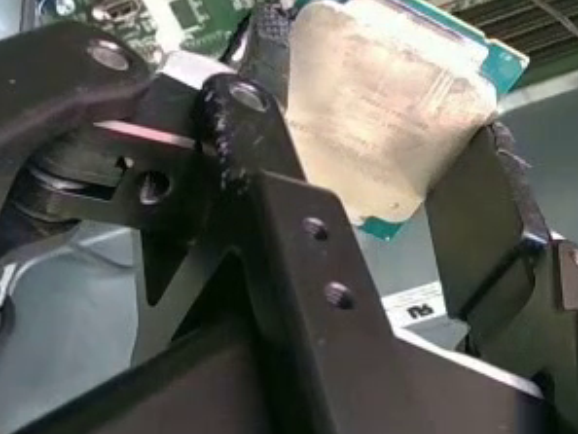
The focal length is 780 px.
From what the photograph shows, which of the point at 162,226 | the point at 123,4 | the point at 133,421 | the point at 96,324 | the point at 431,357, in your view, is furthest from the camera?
the point at 96,324

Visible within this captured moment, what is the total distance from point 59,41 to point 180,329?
0.040m

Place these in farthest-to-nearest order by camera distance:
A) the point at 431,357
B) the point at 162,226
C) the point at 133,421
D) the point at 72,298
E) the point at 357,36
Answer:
the point at 72,298 → the point at 357,36 → the point at 162,226 → the point at 431,357 → the point at 133,421

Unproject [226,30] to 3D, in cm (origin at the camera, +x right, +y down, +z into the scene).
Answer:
(-2.7, -8.1, 32.9)

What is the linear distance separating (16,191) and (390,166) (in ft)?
0.255

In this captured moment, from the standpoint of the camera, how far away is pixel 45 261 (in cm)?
40.2

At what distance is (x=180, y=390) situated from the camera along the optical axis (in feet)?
0.228

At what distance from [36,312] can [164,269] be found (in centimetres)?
28.1

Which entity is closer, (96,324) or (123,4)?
(123,4)

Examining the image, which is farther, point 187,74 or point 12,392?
point 12,392

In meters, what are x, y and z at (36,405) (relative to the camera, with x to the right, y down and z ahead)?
(-0.100, 0.074, 0.318)

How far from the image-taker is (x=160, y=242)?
0.367ft

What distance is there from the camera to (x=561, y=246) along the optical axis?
0.121 metres

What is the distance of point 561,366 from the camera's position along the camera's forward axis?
9.5 centimetres

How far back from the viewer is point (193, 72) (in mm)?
122

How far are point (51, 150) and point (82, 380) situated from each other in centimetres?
23.4

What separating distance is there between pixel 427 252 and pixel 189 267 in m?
0.206

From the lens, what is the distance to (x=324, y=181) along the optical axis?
0.522 ft

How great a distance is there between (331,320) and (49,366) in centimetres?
28.3

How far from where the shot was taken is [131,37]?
333mm

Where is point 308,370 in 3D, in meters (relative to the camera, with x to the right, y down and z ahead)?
(0.002, 0.013, 0.070)

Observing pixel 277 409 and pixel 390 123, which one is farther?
pixel 390 123

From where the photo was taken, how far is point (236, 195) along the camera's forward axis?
0.304ft
